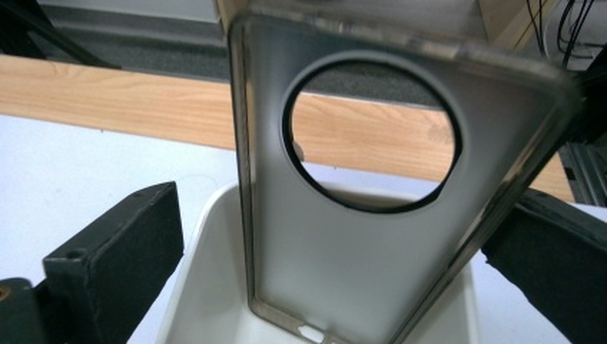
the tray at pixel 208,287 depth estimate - 12.3cm
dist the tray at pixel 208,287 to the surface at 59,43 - 145.6cm
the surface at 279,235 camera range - 11.6cm
